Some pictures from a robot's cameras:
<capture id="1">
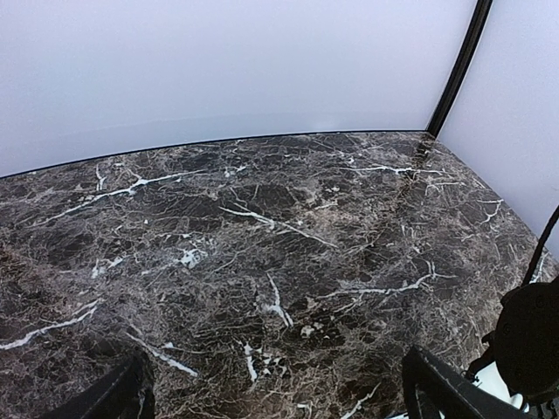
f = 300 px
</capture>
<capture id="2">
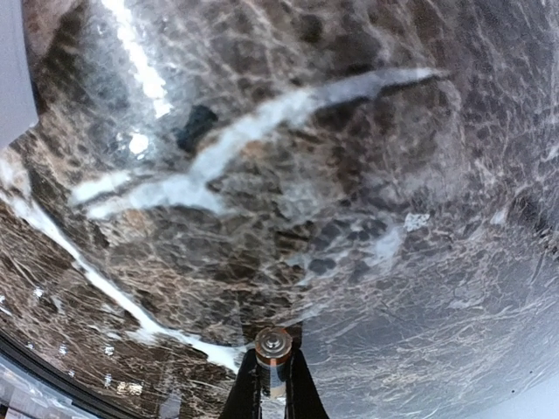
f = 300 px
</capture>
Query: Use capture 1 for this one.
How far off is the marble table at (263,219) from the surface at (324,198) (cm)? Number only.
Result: 11.1
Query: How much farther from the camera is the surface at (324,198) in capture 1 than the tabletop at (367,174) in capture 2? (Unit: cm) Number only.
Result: 41.3
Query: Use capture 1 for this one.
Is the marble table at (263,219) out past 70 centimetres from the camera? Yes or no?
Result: No.
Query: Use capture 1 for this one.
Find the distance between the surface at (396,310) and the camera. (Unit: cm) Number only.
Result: 33.3
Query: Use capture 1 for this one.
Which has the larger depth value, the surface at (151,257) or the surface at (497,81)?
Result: surface at (497,81)
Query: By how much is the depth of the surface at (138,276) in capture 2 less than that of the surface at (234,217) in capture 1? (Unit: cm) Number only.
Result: 33.8
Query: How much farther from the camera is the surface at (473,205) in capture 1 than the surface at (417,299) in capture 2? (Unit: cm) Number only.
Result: 45.5
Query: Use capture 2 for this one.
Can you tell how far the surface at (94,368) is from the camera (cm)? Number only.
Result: 11.3
